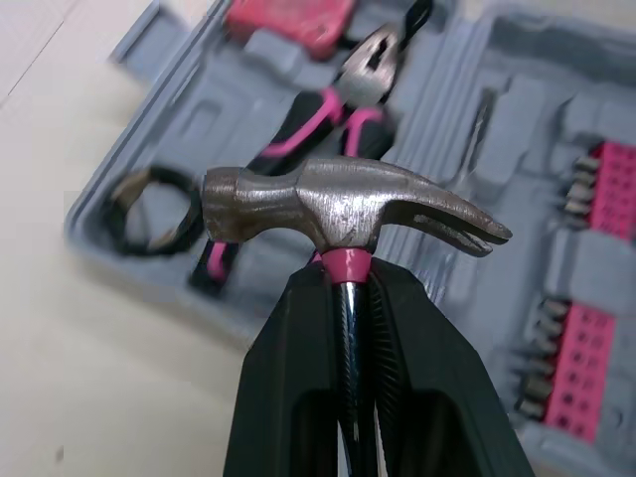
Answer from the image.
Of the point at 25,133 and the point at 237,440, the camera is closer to the point at 237,440.
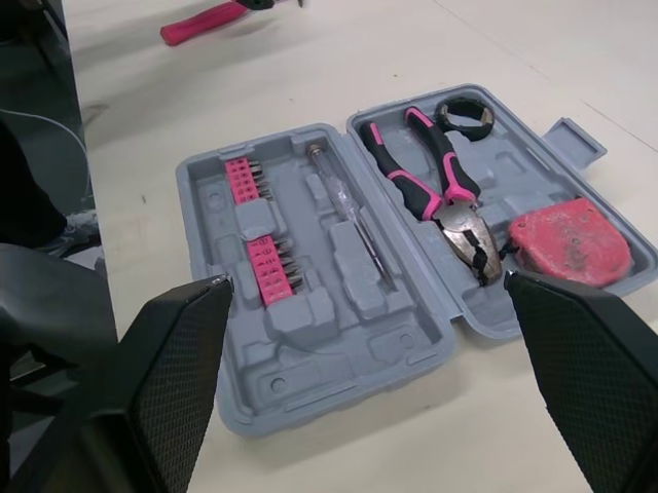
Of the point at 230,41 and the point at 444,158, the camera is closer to the point at 444,158.
